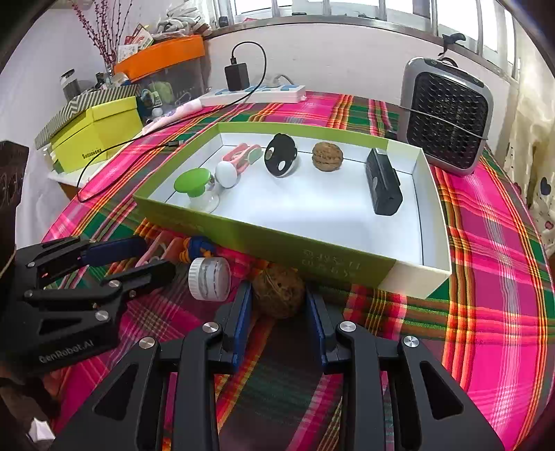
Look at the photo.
(1) Work out how far the walnut at [279, 295] is from the camera's viewpoint. Answer in cm.
Solution: Roughly 10.5 centimetres from the viewpoint.
(2) how far between the walnut at [279, 295] and the spot at [155, 341]
Answer in cm.
Solution: 6.4 centimetres or so.
(3) I want to know how far the spot at [359, 256] is from the camera. Answer in cm.
Solution: That's 10.3 centimetres.
(4) How far does the camera sit from the spot at [155, 341] (cm)?
Solution: Roughly 6.5 centimetres.
